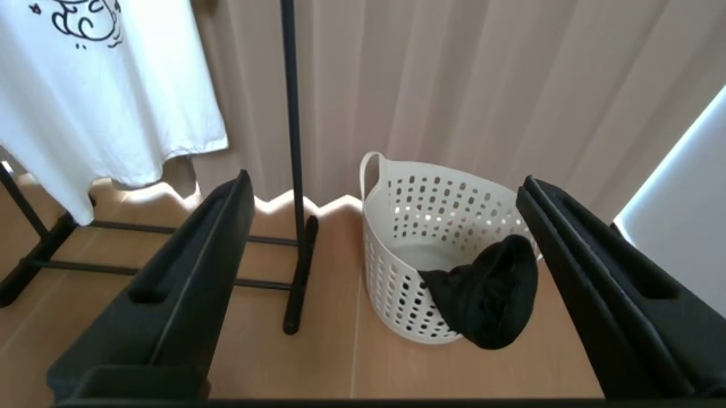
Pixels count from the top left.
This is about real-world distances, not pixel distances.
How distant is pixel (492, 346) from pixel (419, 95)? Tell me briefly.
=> The distance separating pixel (419, 95) and pixel (492, 346) is roughly 63.8 cm.
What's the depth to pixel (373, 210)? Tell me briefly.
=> The range from the camera to pixel (373, 210) is 93.7 cm.
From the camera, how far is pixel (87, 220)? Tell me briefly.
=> The camera is separated from pixel (87, 220) by 77.7 cm.
